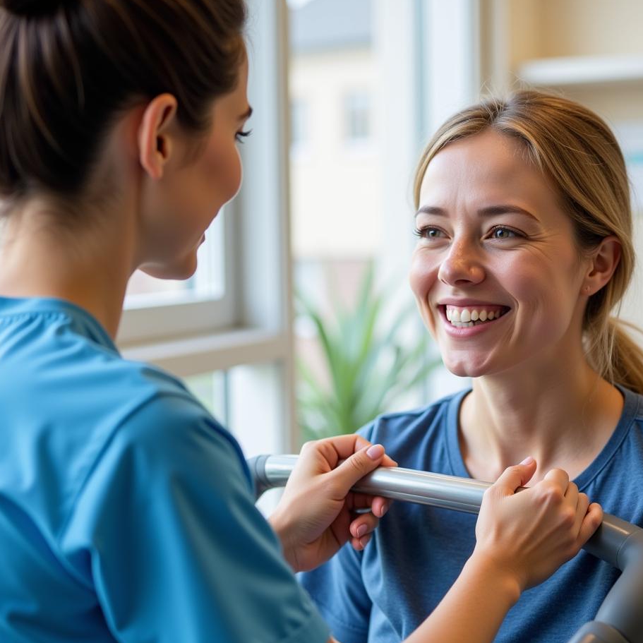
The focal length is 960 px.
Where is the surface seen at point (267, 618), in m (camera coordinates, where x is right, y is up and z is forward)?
(-0.04, -0.22, 0.72)

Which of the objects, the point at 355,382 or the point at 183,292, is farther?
the point at 355,382

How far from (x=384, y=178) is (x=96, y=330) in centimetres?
285

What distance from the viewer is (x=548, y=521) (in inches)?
38.4

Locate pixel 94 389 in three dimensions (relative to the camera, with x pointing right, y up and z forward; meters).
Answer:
(-0.17, -0.05, 0.70)

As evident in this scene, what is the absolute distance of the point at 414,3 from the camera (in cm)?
354

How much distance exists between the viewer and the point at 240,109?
0.86 m

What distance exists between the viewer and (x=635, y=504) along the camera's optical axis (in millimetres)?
1182

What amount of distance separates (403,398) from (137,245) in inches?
101

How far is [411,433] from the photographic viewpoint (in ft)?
4.67

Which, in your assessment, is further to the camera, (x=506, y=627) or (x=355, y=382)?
(x=355, y=382)

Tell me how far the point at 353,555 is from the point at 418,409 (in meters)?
0.25

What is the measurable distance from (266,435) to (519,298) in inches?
48.2

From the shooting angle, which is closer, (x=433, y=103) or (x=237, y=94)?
(x=237, y=94)

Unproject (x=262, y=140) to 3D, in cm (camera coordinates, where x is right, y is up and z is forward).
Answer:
(-14, 44, 231)

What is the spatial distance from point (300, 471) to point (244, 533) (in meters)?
0.47

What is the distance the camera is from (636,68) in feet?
11.2

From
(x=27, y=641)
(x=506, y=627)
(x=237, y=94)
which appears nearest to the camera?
(x=27, y=641)

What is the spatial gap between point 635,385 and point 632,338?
0.36 ft

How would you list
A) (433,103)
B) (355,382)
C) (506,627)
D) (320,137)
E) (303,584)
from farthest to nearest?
1. (320,137)
2. (433,103)
3. (355,382)
4. (303,584)
5. (506,627)

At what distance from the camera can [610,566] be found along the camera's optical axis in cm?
117

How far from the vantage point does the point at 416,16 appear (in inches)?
140

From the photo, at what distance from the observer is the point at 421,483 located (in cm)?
109
